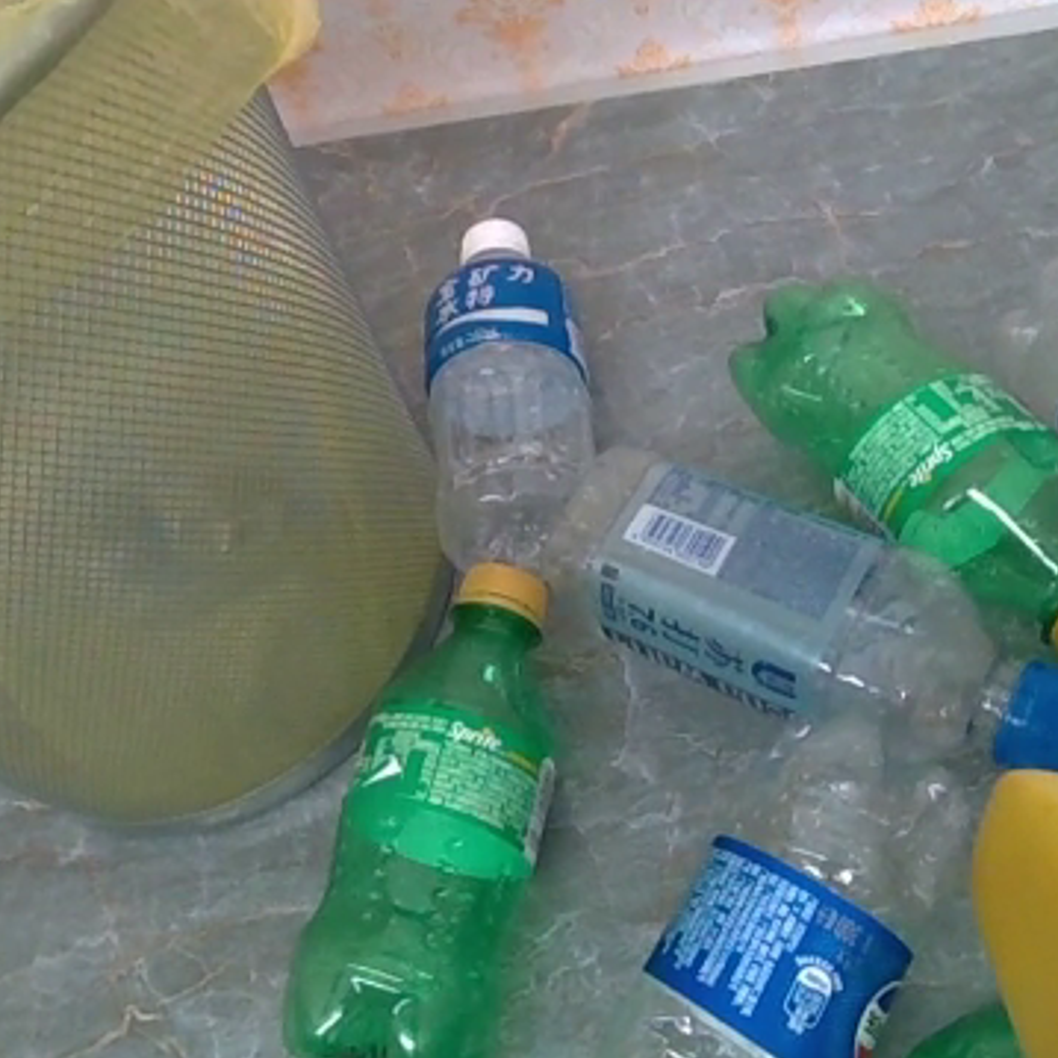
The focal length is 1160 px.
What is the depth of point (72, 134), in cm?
23.0
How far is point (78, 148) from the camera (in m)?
0.232
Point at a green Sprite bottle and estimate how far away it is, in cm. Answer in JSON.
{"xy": [393, 991], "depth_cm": 31.1}
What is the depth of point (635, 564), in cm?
36.3
